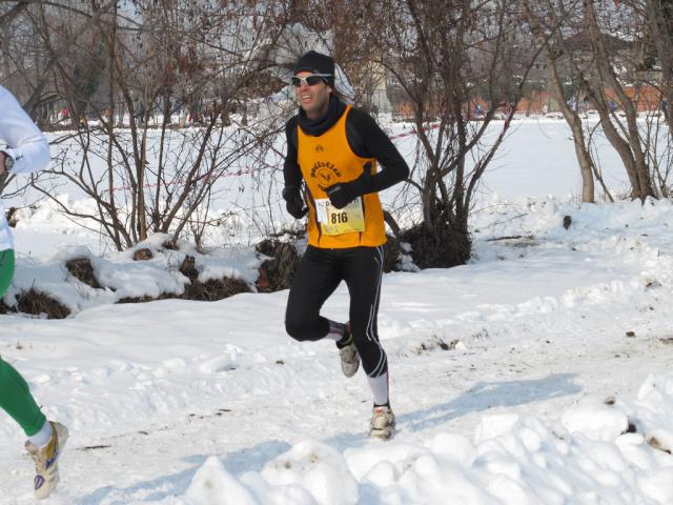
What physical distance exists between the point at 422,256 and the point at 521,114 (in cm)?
555

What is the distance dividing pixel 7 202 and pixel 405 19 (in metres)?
7.43

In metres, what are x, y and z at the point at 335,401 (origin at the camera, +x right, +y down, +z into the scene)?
(0.00, 0.88, 11.36)

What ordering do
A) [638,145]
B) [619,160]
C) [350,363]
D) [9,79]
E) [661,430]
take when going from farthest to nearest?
[619,160] → [638,145] → [9,79] → [350,363] → [661,430]

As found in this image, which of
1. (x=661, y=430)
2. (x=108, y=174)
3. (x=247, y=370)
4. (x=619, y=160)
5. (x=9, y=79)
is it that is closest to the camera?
(x=661, y=430)

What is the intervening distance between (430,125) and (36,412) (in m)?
13.9

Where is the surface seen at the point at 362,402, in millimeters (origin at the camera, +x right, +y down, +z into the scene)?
(151, 878, 11281)

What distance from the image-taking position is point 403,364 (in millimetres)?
13344

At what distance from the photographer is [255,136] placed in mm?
19344

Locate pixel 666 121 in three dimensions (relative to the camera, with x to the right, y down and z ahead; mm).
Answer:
(4986, -1980, 29109)

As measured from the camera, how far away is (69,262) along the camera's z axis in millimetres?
17156

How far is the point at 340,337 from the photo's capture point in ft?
34.0

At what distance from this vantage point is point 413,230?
72.5 ft

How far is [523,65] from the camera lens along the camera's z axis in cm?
2223

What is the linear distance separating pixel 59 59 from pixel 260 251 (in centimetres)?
330

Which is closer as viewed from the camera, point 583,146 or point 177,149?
point 177,149

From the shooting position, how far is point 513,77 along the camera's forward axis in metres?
22.0

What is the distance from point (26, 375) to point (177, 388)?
95 cm

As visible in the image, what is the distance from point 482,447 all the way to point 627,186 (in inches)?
1210

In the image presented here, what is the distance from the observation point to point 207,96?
19297mm

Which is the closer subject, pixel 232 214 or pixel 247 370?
pixel 247 370

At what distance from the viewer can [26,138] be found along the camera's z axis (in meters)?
7.47
